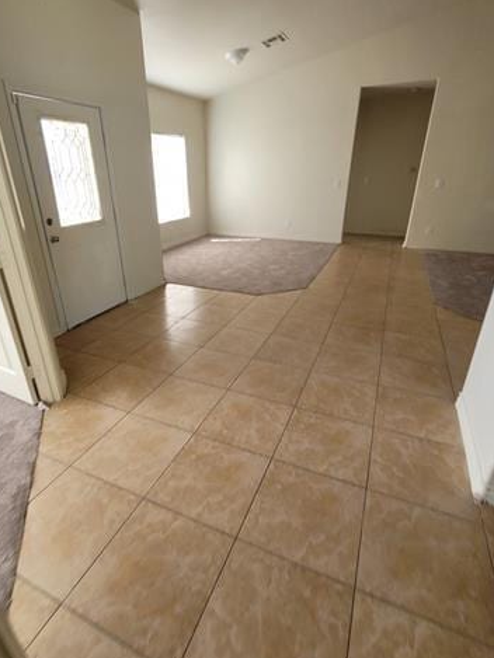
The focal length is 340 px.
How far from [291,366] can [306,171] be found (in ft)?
16.6

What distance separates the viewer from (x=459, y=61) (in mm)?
5160

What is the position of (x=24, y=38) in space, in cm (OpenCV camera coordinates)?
(-162, -211, 238)

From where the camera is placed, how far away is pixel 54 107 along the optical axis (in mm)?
2669

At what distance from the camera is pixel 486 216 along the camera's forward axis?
19.1 feet

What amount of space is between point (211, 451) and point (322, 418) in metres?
0.72

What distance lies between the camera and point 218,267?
5.31 m

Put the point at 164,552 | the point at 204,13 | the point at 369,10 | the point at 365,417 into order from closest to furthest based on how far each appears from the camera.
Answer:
1. the point at 164,552
2. the point at 365,417
3. the point at 204,13
4. the point at 369,10

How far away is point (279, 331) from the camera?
326cm

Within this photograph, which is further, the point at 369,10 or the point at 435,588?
the point at 369,10

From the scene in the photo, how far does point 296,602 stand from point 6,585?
109 centimetres

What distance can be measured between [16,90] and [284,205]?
5.22m

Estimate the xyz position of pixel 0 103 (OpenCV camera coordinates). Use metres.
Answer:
(-1.75, -1.61, 2.32)

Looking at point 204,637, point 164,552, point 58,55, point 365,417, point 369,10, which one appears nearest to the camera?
point 204,637

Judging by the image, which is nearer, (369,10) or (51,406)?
(51,406)

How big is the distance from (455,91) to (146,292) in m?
5.48

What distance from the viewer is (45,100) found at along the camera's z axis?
2.60 m

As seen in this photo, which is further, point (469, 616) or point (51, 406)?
point (51, 406)

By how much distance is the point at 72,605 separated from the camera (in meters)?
1.22

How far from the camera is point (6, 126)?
2388 millimetres

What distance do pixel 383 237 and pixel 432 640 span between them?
7361 millimetres

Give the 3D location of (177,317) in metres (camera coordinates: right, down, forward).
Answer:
(-0.74, -0.12, 3.55)

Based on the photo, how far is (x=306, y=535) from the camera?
1487 mm
